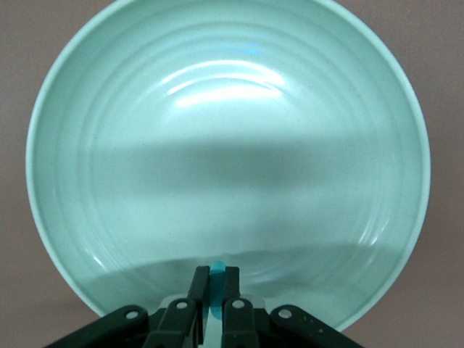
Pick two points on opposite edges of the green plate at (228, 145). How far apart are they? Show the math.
Real size ~ 19.4 cm
Edges: (27, 174), (430, 174)
Apparent size = 430 - 27 = 403 px
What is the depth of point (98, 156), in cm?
15.4
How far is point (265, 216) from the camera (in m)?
0.16
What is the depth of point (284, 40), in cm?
13.5
